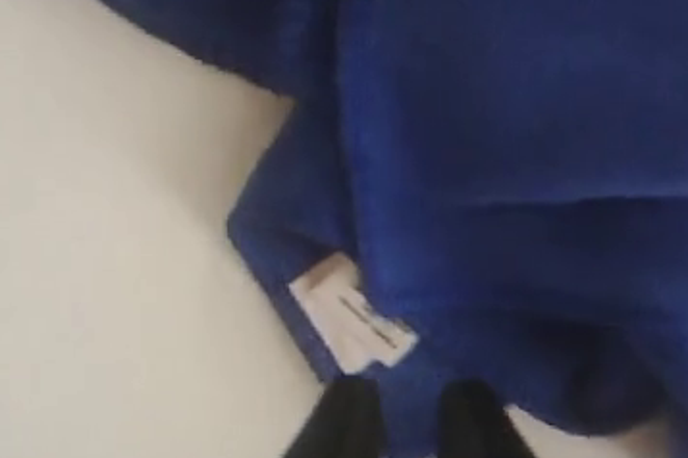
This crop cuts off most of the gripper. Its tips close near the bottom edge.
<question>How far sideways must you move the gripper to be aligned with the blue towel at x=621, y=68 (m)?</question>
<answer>0.037 m to the right</answer>
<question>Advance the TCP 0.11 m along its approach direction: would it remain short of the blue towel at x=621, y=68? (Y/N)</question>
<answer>N</answer>
